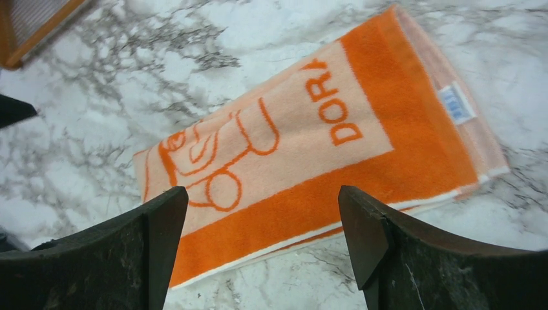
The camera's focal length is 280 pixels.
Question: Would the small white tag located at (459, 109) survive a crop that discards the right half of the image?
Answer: No.

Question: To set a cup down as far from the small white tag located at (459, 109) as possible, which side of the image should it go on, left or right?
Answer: Left.

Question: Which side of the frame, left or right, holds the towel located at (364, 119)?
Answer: Right.

